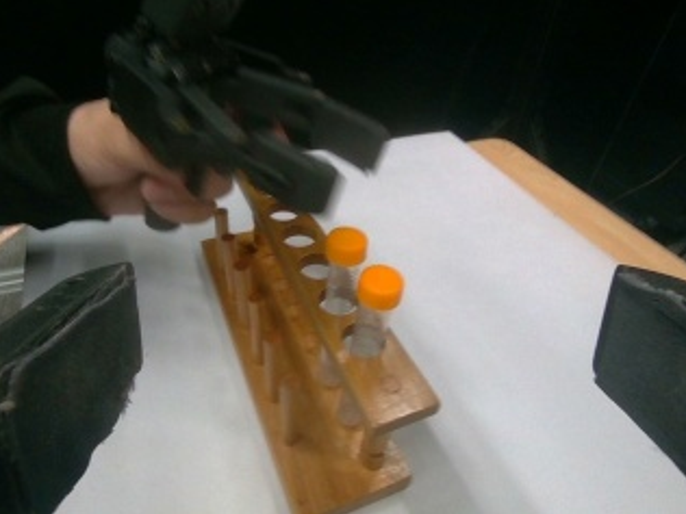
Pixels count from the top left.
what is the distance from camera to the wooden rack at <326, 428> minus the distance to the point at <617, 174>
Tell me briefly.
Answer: Something like -1.157 m.
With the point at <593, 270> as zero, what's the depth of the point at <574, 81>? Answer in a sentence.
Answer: The gap is 0.969 m.
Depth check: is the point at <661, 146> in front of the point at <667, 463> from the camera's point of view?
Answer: no
